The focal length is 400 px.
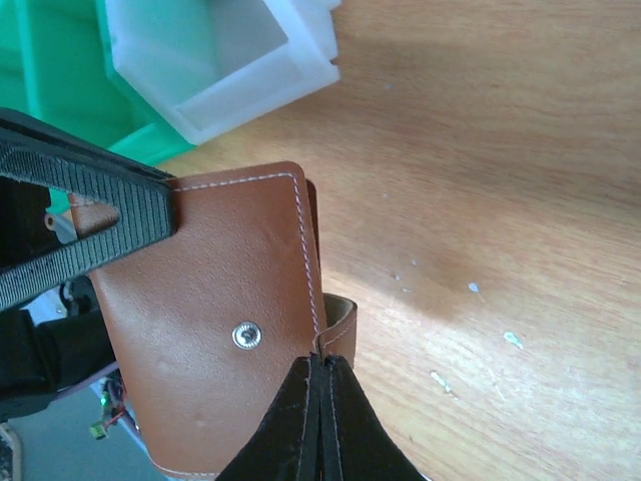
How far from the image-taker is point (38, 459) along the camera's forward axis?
1.790 feet

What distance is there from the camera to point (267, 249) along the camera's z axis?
0.12 meters

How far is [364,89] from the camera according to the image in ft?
0.74

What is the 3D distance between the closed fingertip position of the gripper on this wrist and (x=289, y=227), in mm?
43

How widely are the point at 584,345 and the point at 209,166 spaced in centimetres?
26.5

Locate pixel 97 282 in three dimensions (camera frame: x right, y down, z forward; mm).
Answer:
(-71, 14, 127)

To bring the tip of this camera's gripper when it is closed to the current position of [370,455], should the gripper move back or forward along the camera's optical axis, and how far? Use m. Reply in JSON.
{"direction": "back", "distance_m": 0.042}

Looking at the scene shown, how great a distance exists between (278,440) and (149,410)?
3.84 inches

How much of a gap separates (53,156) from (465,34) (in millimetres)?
187

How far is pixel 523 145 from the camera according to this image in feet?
0.59

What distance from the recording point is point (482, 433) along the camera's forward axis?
0.660 feet

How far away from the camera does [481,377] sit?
200 mm

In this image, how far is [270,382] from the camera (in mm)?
125

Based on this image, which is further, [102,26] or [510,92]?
[102,26]

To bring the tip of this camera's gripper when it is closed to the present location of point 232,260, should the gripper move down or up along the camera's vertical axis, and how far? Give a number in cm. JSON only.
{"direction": "up", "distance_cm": 2.7}

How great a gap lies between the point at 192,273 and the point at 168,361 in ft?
0.10

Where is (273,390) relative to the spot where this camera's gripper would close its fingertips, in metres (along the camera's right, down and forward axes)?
(-0.015, 0.015, 0.030)

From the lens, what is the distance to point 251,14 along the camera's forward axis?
0.27 m

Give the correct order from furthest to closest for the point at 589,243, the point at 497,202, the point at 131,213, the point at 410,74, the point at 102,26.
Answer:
the point at 102,26, the point at 410,74, the point at 497,202, the point at 589,243, the point at 131,213

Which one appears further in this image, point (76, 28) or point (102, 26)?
point (76, 28)

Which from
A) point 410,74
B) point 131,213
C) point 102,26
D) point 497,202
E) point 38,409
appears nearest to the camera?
point 131,213

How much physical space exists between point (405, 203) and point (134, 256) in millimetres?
144

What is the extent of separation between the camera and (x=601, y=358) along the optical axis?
0.556 ft

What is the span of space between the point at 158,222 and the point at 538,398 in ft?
0.61

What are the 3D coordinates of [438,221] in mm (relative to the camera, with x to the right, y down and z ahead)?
(63, -8, 207)

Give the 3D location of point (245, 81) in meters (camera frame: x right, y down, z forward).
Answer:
(-0.041, -0.089, 0.223)
